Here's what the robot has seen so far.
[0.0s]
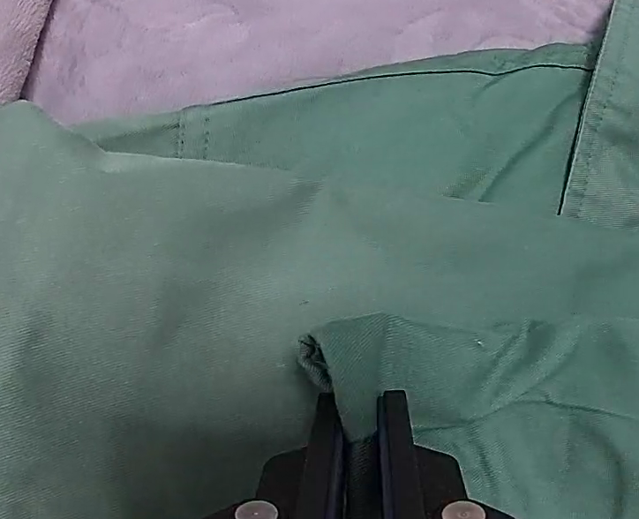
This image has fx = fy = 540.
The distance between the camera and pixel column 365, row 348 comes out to 14 cm.
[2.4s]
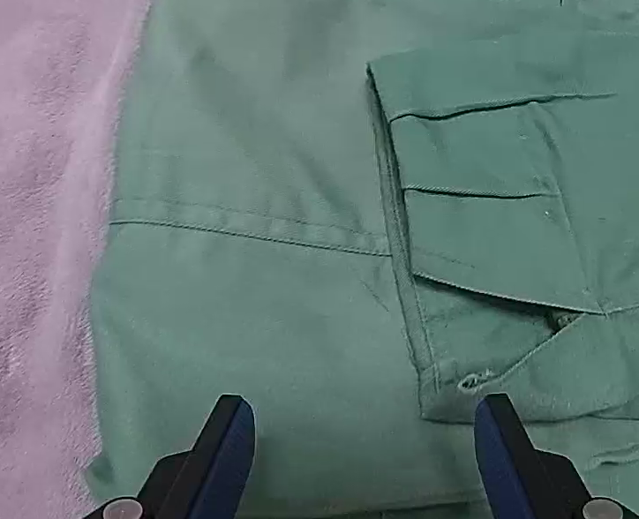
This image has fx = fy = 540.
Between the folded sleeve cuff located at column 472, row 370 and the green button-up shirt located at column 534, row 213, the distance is 6 cm.
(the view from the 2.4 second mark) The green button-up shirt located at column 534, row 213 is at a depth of 19 cm.
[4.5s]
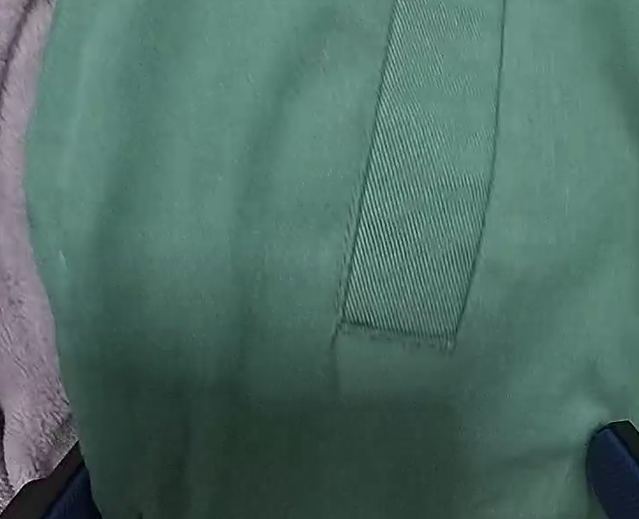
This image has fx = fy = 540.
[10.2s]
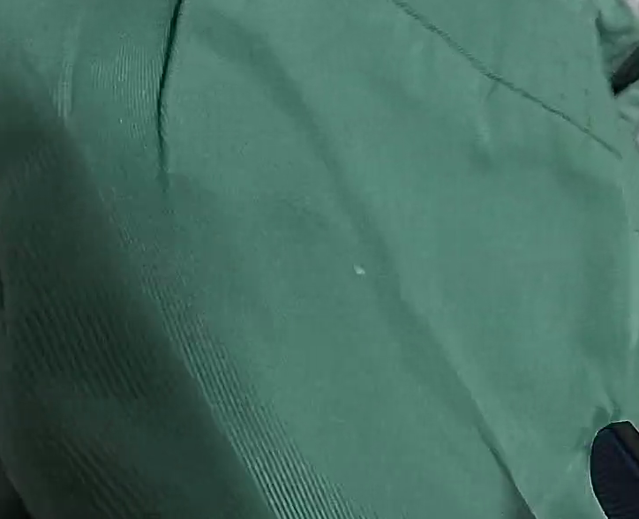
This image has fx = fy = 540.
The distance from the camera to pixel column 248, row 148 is 12 cm.
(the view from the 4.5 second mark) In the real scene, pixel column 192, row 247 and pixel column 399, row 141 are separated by 4 cm, point to point.
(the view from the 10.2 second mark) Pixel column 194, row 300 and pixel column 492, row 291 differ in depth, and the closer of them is pixel column 194, row 300.
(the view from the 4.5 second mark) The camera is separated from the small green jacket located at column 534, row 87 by 10 cm.
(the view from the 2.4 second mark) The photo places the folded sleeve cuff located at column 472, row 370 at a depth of 17 cm.
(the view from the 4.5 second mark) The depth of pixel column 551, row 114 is 10 cm.
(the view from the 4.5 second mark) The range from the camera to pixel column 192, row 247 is 9 cm.
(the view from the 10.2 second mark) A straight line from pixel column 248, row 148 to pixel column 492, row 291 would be 10 cm long.
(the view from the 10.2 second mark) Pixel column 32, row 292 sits 7 cm from the camera.
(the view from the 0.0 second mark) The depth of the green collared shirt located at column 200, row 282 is 13 cm.
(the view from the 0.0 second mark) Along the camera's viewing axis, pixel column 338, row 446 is 10 cm out.
